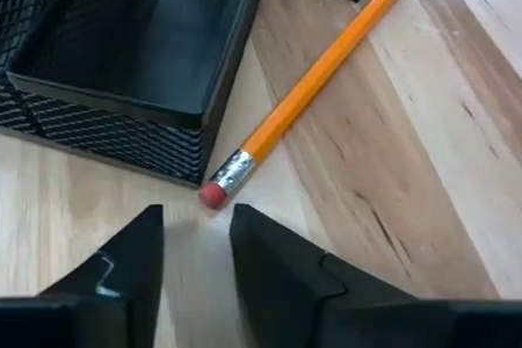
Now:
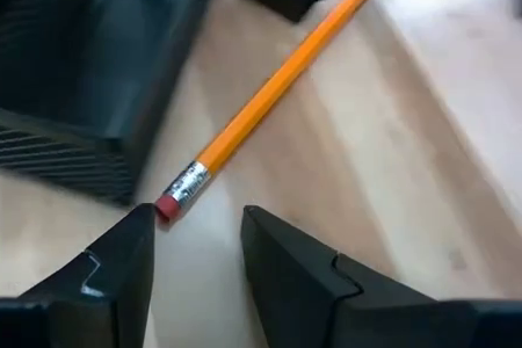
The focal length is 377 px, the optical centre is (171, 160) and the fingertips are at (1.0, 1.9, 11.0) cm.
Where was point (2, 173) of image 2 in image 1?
[75, 154]
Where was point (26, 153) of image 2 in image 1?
[101, 133]
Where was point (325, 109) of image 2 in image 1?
[389, 78]
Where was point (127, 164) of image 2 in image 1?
[199, 139]
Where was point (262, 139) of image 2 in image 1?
[321, 111]
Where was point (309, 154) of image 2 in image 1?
[373, 125]
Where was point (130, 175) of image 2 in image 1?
[200, 151]
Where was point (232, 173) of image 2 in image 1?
[292, 145]
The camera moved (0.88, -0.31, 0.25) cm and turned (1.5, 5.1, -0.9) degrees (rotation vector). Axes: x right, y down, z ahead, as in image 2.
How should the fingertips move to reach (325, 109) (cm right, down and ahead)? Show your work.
Match in image 1: (389, 78)
Lens distortion: small
Without the rotation = (389, 78) rotated by (-1.5, -5.1, 0.9) degrees = (346, 95)
Shift in x = 346 − 325 = 21 px
Pixels from centre = 346 − 171 = 175 px
Depth = (focal length × move right − pixels from centre × move ahead) ÷ shift = (377 × 0.88 − 175 × 0.25) ÷ 21 = (331.76 − 43.75) ÷ 21 = 288.01 ÷ 21 = 13.7 cm
Right of the camera = (x − centre x) × depth ÷ focal length = (325 − 171) × 13.7 ÷ 377 = 5.6 cm
Down from the camera = (y − centre y) × depth ÷ focal length = (109 − 160) × 13.7 ÷ 377 = -1.9 cm
Offset = (right, down, depth) − fingertips = (5.6, -1.9, 13.7) − (1.0, 1.9, 11.0) = (4.6, -3.8, 2.7) cm
Between the fingers? no
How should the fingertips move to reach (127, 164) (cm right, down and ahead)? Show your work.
Match in image 1: (199, 139)
Lens distortion: small
Without the rotation = (199, 139) rotated by (-1.5, -5.1, 0.9) degrees = (166, 149)
Shift in x = 166 − 127 = 39 px
Pixels from centre = 166 − 171 = -5 px
Depth = (focal length × move right − pixels from centre × move ahead) ÷ shift = (377 × 0.88 − (-5) × 0.25) ÷ 39 = (331.76 − (-1.25)) ÷ 39 = 333.01 ÷ 39 = 8.5 cm
Right of the camera = (x − centre x) × depth ÷ focal length = (127 − 171) × 8.5 ÷ 377 = -1.0 cm
Down from the camera = (y − centre y) × depth ÷ focal length = (164 − 160) × 8.5 ÷ 377 = 0.1 cm
Offset = (right, down, depth) − fingertips = (-1.0, 0.1, 8.5) − (1.0, 1.9, 11.0) = (-2.0, -1.8, -2.5) cm
Between the fingers? no
